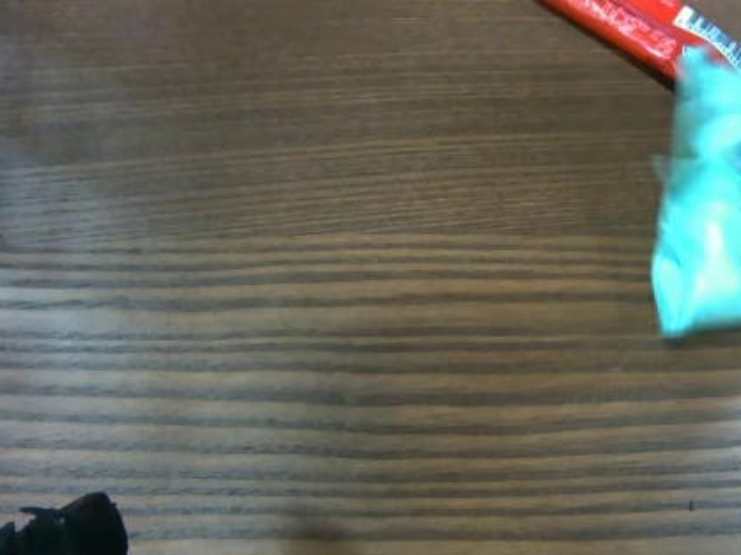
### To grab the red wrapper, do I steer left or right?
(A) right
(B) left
(A) right

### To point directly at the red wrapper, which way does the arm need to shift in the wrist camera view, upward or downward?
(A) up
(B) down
(A) up

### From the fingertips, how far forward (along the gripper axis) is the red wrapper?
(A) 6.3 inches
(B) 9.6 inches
(A) 6.3 inches

